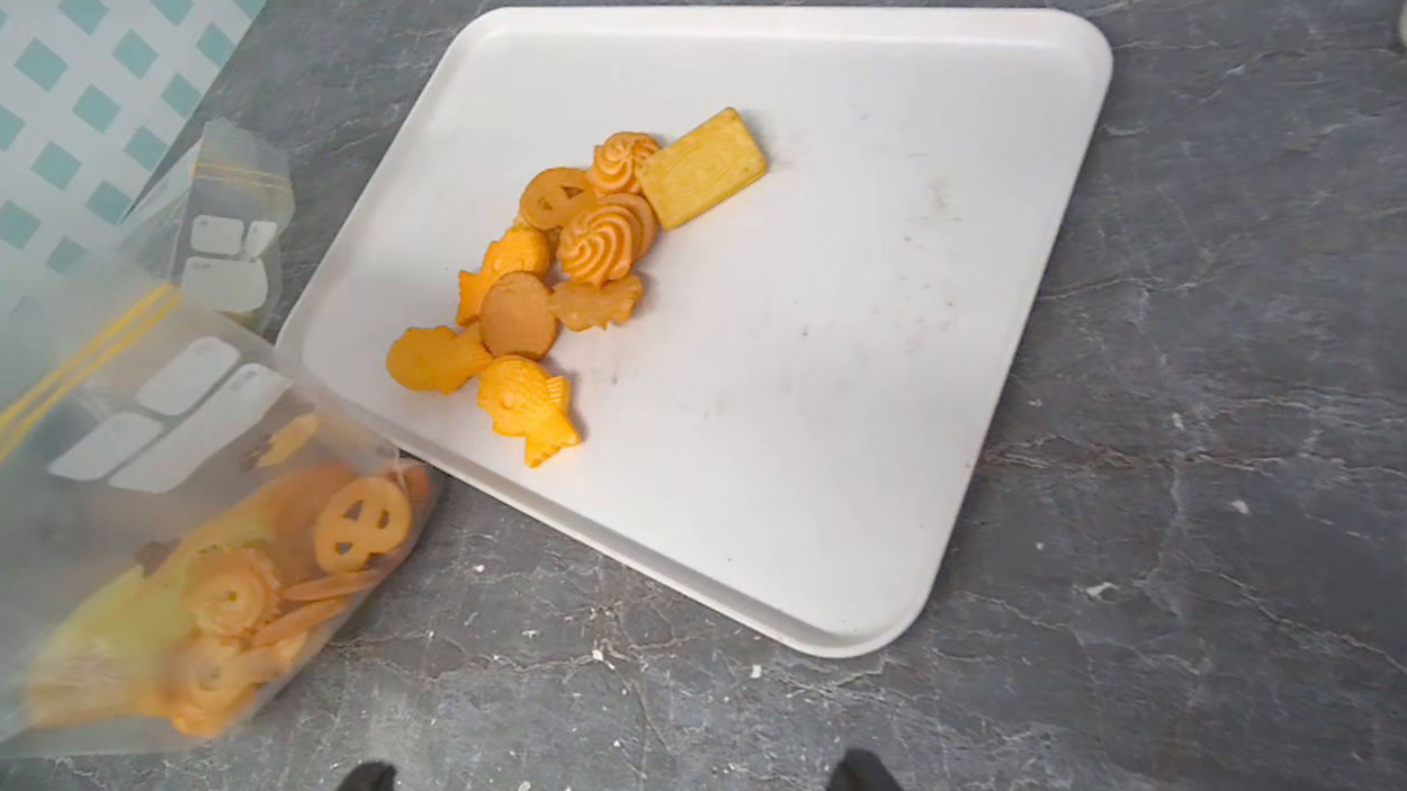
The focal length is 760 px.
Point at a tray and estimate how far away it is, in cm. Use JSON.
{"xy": [795, 387], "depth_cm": 31.5}
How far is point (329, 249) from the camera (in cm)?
50.3
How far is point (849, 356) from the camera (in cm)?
31.0
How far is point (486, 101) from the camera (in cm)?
48.7
